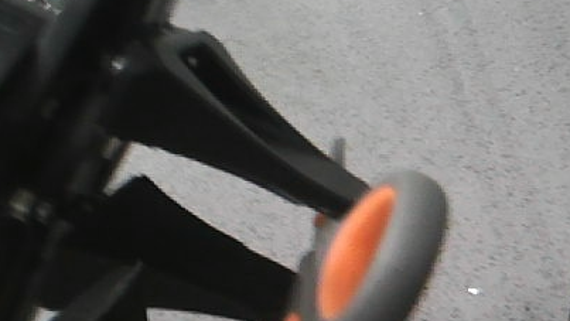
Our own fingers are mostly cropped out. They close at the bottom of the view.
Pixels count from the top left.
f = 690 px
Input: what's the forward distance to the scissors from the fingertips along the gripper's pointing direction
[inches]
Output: 0.7 inches
